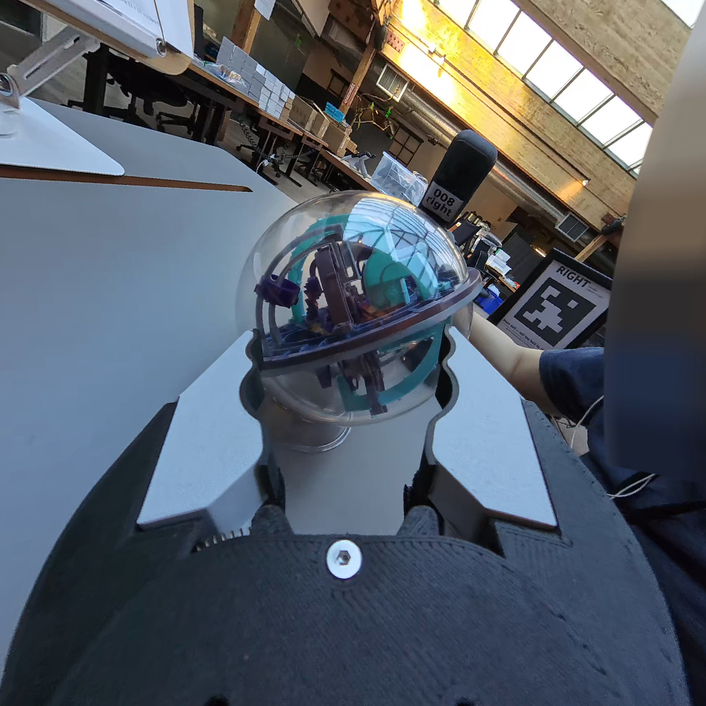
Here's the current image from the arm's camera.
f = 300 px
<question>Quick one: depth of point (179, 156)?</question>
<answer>Its depth is about 0.517 m.</answer>
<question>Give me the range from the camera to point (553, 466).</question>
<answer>Roughly 0.069 m.</answer>
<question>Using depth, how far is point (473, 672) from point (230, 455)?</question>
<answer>Approximately 0.059 m.</answer>
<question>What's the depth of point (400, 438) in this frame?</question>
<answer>Around 0.294 m.</answer>
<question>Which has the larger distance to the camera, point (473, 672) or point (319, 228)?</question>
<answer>Point (319, 228) sits farther back.</answer>
